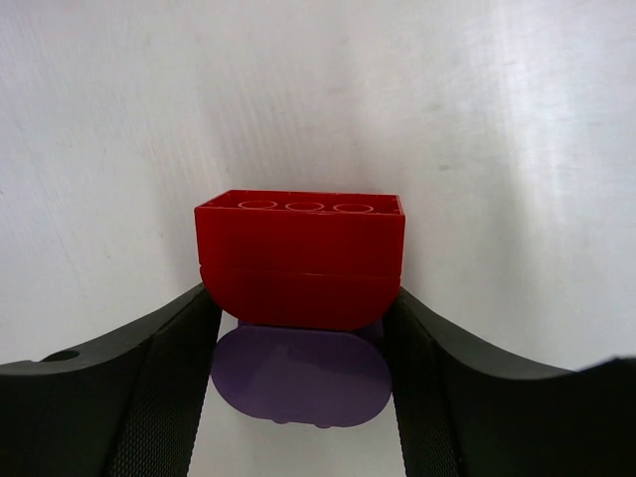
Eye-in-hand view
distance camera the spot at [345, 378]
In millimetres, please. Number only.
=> 128
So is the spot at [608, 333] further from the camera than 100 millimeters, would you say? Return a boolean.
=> true
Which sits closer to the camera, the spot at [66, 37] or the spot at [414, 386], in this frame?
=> spot at [414, 386]
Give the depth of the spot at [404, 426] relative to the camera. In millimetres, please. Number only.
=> 111
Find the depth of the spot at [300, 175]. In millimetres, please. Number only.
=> 170
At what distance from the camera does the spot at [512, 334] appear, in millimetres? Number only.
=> 166
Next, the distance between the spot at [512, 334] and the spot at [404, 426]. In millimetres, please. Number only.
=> 81
